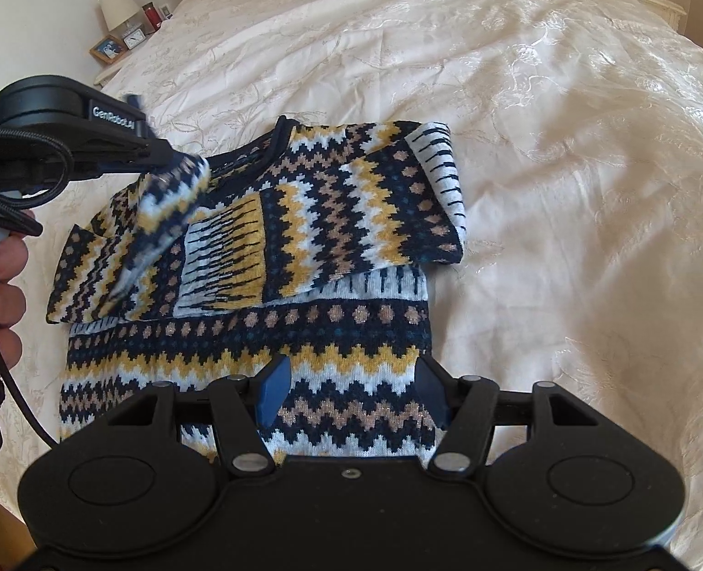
Which of the spot at (x=427, y=46) and the spot at (x=359, y=348) is at the front, depth-wise?
The spot at (x=359, y=348)
At which pixel can you see the bed, and how far away, in centimeters?
(x=555, y=144), 26 cm
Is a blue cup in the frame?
No
The spot at (x=378, y=260) to the spot at (x=410, y=361), how far? A rough figure will do.
Approx. 7 cm
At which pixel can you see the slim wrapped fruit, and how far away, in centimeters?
Not in view
